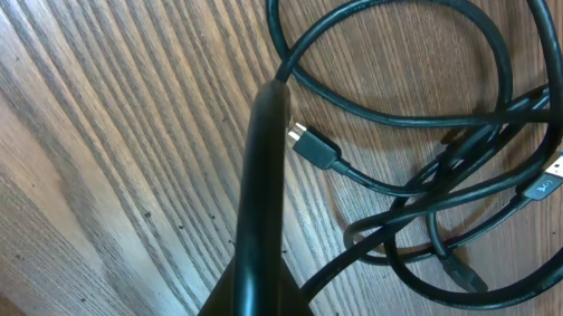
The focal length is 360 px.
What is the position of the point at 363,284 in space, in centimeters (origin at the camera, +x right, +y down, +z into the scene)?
(5.5, 8.6, 25.3)

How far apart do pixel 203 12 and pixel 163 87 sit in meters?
0.039

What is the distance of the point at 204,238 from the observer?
0.215 m

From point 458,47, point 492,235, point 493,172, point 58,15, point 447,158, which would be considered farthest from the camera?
point 492,235

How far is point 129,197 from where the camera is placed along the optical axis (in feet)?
0.636

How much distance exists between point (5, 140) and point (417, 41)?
205 millimetres

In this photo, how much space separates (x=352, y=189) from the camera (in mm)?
211

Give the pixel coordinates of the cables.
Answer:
(450, 173)

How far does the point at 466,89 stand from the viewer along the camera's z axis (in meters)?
0.189

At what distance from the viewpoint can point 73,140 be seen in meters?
0.173

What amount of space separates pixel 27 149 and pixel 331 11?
0.527 feet

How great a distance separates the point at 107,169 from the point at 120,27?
7.4 cm

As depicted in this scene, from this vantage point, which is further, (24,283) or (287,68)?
(24,283)

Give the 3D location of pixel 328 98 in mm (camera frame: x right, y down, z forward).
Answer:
(23, -29, 176)

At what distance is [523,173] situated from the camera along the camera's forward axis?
0.553 ft

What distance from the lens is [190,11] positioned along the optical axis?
0.499ft

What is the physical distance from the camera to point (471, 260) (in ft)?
0.837
